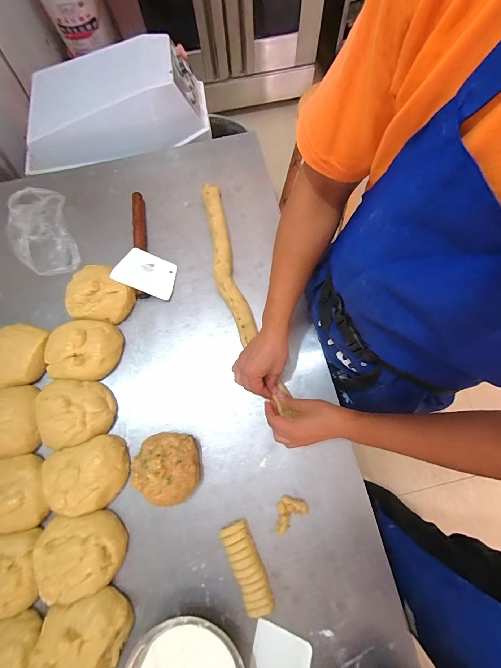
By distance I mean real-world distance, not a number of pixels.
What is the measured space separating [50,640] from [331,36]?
241.2cm

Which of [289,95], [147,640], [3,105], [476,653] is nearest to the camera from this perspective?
[476,653]

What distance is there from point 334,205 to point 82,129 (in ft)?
2.68

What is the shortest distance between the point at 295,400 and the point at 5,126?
4.871 ft

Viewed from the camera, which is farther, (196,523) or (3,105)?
(3,105)

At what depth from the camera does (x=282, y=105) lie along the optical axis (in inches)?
64.47

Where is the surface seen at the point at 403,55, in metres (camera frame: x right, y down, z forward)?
(0.115, -0.209, 0.206)

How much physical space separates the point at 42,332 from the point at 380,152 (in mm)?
690

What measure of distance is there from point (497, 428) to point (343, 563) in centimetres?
36.3

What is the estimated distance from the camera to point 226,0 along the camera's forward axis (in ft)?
4.46

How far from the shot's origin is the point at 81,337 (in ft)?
1.92

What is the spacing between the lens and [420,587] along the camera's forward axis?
55.8 centimetres

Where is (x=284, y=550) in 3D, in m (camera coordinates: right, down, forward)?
(0.061, 0.386, 0.522)

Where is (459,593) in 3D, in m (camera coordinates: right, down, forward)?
(0.341, 0.421, 0.471)

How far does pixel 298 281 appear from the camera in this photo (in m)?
0.47

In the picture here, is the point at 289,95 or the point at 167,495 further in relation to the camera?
the point at 289,95

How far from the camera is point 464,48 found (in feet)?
0.56

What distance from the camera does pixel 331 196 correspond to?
402 millimetres

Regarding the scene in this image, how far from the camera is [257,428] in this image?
585 millimetres

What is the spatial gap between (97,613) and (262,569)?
0.900ft

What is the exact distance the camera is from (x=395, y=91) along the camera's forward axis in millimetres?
228

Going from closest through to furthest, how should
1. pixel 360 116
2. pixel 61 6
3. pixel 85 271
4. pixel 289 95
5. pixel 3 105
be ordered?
pixel 360 116, pixel 85 271, pixel 3 105, pixel 61 6, pixel 289 95

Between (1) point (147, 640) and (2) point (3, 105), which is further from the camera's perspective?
(2) point (3, 105)
